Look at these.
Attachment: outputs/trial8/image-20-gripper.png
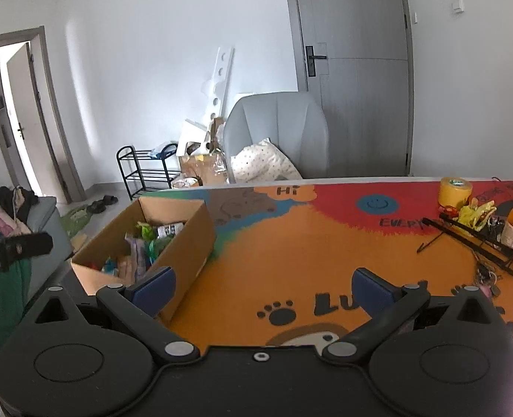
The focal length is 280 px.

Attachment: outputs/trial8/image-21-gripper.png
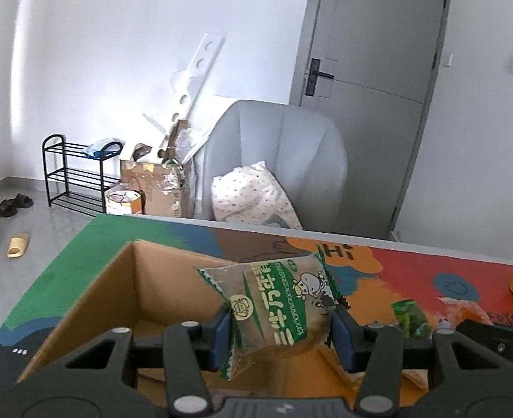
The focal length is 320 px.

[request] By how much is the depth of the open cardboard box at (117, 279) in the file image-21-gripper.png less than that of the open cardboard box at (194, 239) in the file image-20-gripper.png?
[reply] 0.17 metres
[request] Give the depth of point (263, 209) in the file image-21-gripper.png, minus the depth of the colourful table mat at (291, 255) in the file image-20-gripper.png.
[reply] 0.55 metres
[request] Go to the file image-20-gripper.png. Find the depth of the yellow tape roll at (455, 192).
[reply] 0.47 metres
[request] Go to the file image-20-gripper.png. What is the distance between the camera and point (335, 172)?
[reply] 2.17 metres
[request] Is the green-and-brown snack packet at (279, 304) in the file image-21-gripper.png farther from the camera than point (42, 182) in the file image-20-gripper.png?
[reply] no
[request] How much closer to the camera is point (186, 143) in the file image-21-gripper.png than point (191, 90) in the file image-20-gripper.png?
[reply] 0.31 metres
